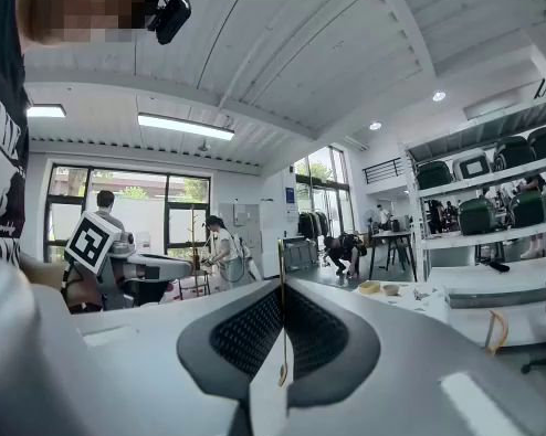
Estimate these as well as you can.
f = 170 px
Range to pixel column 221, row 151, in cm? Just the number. 315.7
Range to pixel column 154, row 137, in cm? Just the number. 234.8
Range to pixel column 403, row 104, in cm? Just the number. 136.9
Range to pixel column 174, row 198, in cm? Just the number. 328.5
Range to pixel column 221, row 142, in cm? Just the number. 281.2
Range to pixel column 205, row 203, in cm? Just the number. 360.2
